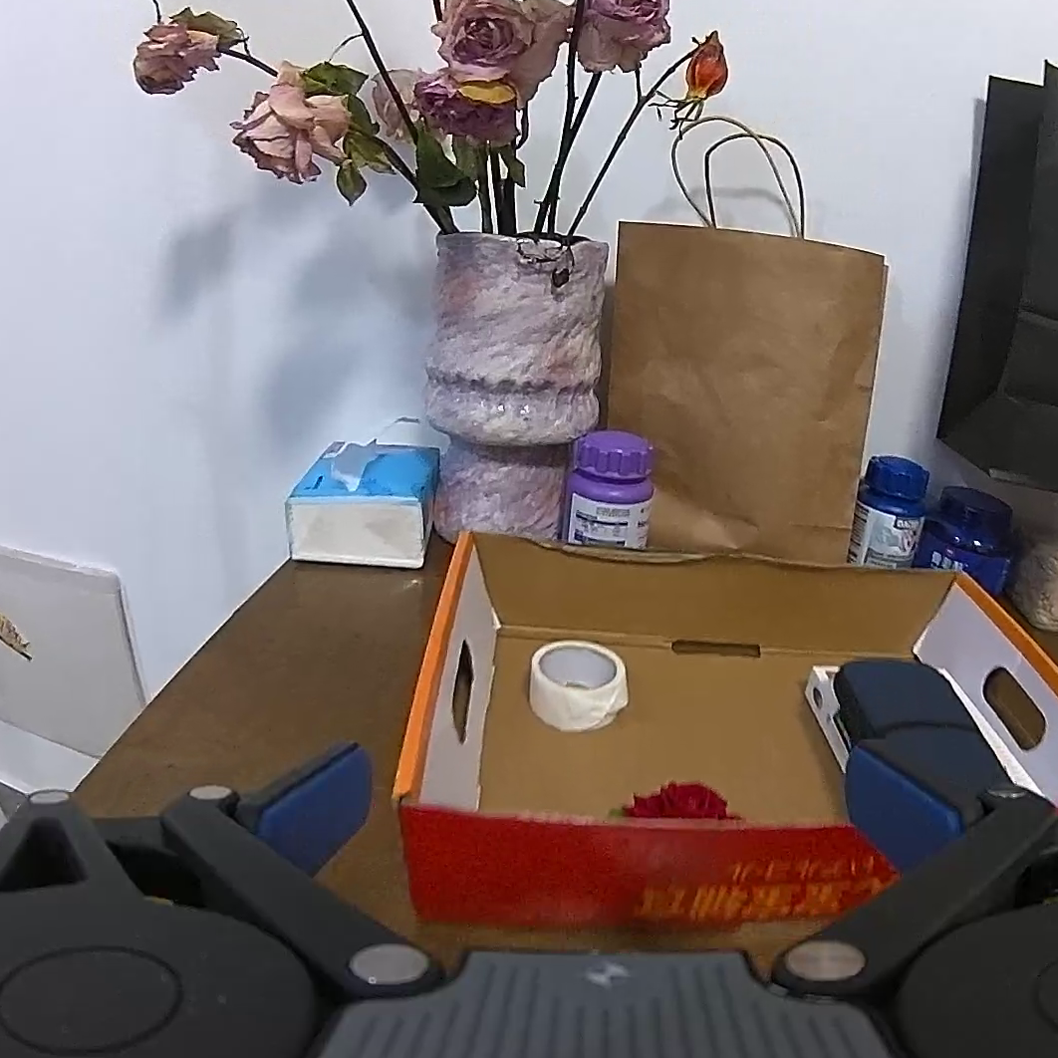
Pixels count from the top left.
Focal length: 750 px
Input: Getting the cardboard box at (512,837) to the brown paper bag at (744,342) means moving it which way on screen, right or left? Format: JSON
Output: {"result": "right"}
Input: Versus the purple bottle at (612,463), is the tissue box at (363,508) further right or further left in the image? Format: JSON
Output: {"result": "left"}
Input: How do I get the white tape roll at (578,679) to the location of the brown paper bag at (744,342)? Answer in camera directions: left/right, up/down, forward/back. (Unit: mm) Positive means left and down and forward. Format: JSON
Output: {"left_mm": -117, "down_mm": -229, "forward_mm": 108}
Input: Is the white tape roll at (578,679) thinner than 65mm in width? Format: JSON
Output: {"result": true}
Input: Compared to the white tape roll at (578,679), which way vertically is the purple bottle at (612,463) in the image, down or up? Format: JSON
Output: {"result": "up"}
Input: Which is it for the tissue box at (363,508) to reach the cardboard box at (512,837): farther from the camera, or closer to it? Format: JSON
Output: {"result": "closer"}
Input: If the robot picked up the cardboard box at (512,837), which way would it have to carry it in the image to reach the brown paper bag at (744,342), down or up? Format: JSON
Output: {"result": "up"}
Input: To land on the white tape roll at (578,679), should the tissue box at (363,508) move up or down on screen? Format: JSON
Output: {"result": "down"}
